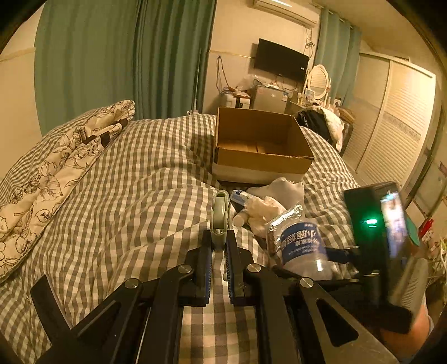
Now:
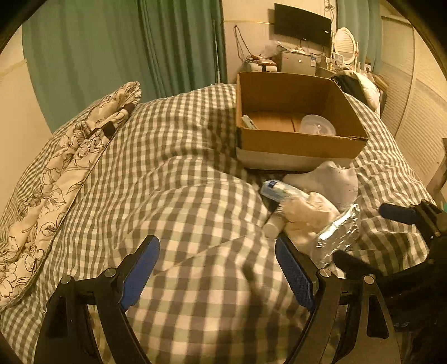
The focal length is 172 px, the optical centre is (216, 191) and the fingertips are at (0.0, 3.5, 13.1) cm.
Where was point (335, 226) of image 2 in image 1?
[283, 218]
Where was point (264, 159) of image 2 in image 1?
[233, 173]
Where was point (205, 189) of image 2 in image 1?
[192, 191]
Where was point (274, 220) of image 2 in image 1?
[240, 214]
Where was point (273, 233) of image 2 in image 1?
[240, 223]
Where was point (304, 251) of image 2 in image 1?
[262, 235]
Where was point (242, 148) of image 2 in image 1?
[217, 163]
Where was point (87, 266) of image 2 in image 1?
[82, 251]
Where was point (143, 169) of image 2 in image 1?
[137, 175]
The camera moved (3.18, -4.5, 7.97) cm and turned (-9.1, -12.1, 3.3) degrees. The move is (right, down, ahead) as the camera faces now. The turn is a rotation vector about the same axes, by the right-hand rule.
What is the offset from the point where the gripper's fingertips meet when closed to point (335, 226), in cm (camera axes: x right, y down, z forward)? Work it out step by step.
In image 1: (283, 218)
Lens distortion: too large to triangulate
Estimated depth ~ 14.5 cm
Right of the camera ~ 12.4 cm
Down from the camera ~ 3.7 cm
From the fingertips = (right, down, depth) - fingertips = (12.4, 3.7, 14.5) - (0.0, 3.5, 13.1) = (12.4, 0.2, 1.4) cm
Between the fingers? no
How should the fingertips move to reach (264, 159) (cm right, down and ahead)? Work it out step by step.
In image 1: (233, 173)
Lens distortion: too large to triangulate
Estimated depth ~ 25.4 cm
Right of the camera ~ 7.3 cm
Down from the camera ~ -4.9 cm
From the fingertips = (right, down, depth) - fingertips = (7.3, -4.9, 25.4) - (0.0, 3.5, 13.1) = (7.3, -8.4, 12.3) cm
Between the fingers? no
